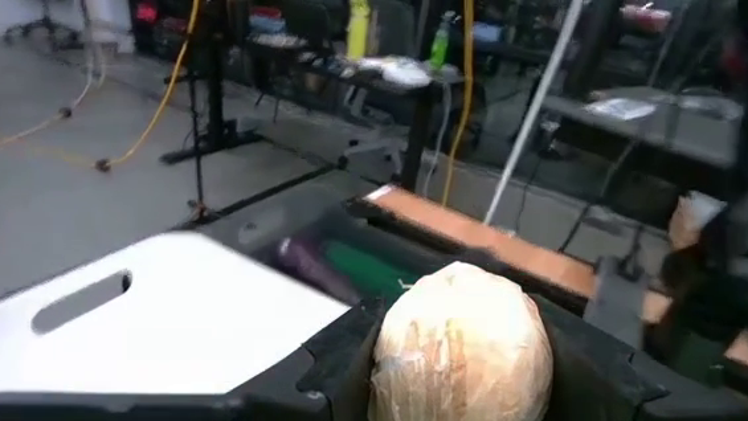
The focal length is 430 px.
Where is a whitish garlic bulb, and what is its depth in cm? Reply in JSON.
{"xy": [462, 352], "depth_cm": 7.9}
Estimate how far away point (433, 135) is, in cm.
199.4
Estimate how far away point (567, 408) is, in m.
0.079
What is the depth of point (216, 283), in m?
0.289
